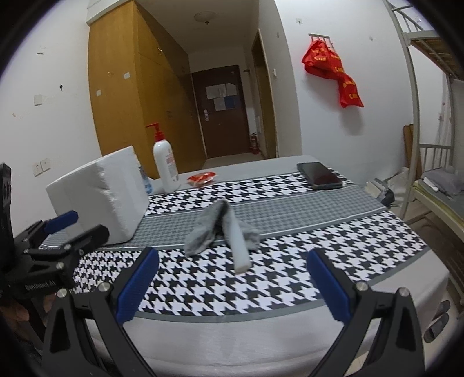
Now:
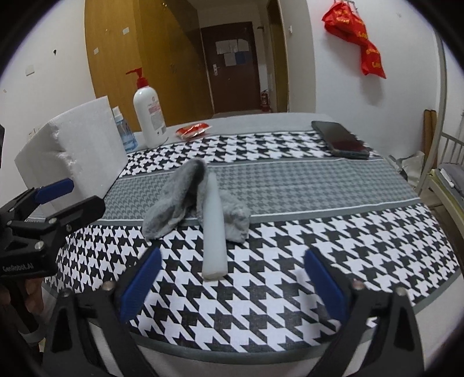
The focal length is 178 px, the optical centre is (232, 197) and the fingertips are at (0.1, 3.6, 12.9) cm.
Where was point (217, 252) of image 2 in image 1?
[242, 256]
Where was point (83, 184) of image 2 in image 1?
[121, 218]
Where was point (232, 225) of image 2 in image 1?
[249, 240]
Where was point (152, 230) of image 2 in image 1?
[193, 249]
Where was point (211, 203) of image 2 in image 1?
[234, 227]
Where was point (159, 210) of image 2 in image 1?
[198, 234]
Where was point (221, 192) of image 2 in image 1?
[238, 221]
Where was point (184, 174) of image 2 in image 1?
[214, 210]
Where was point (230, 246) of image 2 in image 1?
[249, 253]
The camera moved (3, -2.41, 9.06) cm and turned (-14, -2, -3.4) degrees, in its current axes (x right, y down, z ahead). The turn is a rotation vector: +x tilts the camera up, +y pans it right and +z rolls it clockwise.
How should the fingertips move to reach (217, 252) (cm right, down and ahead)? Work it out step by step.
Match in image 1: (242, 256)
Lens distortion: small
Corrected for the turn = (242, 256) rotated by (14, 2, 3.4) degrees = (246, 211)
Shift in y = 211 - 252 = -41 px
Pixels from centre = 211 - 197 = 14 px
Depth = (focal length × move down - pixels from centre × move ahead) / shift = (178 × (-2.41) - 14 × 9.06) / (-41) = (-428.98 - 126.84) / (-41) = -555.82 / (-41) = 13.6 cm
Right of the camera ≈ -1.2 cm
Down from the camera ≈ 4.4 cm
Offset = (right, down, depth) - fingertips = (-1.2, 4.4, 13.6) - (0.1, 3.6, 12.9) = (-1.3, 0.8, 0.7) cm
Would the fingertips close on that exact spot? yes
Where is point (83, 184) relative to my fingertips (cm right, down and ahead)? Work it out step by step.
Match in image 1: (121, 218)
Lens distortion: too large to triangulate
Depth ≈ 19.4 cm
Right of the camera ≈ -22.1 cm
Down from the camera ≈ -1.9 cm
Offset = (right, down, depth) - fingertips = (-22.1, -1.9, 19.4) - (0.1, 3.6, 12.9) = (-22.2, -5.5, 6.5) cm
Would the fingertips close on that exact spot? no
